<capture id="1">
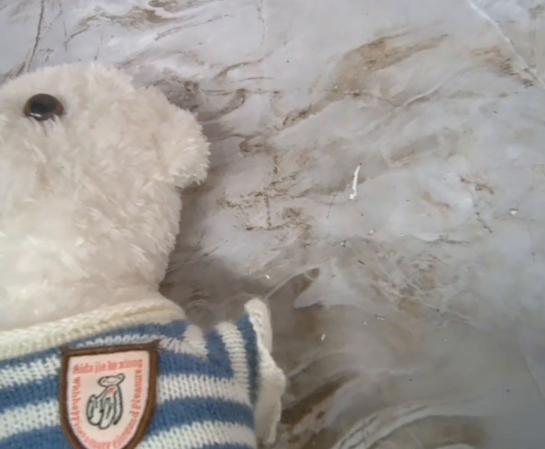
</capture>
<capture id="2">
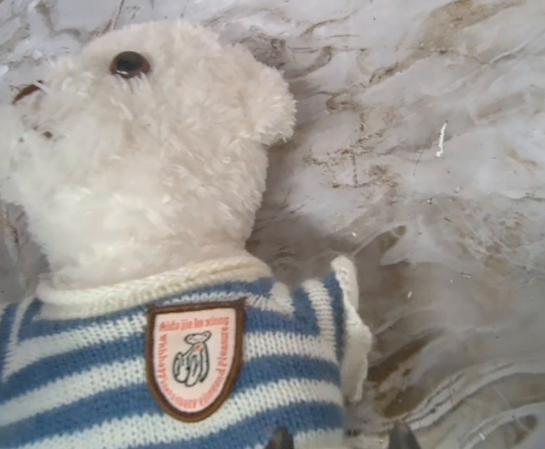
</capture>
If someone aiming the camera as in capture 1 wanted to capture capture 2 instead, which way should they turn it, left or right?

left

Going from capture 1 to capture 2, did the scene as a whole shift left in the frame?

no

